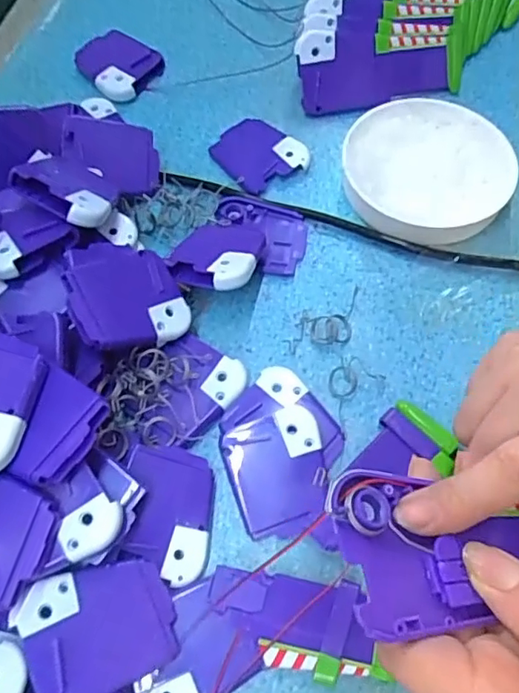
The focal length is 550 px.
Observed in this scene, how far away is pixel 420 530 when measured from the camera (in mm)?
191

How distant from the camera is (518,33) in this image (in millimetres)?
433

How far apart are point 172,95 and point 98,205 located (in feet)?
0.498

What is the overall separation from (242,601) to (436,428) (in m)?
0.132

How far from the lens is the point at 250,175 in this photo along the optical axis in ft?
1.232

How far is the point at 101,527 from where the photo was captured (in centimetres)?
24.4

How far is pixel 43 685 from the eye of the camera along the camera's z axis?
0.219 meters

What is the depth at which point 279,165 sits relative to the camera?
37.6 cm

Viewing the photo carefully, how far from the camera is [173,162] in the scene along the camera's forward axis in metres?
0.392

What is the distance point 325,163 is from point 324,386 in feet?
0.533

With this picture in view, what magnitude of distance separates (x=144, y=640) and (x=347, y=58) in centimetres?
37.3

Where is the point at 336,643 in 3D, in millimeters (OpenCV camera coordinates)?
(35, 135, 253)

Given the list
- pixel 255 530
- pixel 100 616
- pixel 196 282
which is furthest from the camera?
pixel 196 282

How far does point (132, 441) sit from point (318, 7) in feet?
1.074

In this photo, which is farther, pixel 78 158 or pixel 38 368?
pixel 78 158

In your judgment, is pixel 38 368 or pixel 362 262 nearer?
pixel 38 368

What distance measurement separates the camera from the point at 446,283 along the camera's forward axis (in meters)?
0.338

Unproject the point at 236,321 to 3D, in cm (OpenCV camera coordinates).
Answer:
(-1.4, -1.5, 33.8)

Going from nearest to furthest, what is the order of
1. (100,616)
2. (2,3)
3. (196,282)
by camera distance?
(100,616)
(196,282)
(2,3)

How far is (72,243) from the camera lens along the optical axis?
1.002 ft

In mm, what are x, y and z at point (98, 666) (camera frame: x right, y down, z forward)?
(-67, 133, 230)

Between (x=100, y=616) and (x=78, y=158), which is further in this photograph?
(x=78, y=158)

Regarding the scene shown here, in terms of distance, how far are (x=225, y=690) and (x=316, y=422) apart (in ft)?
0.432
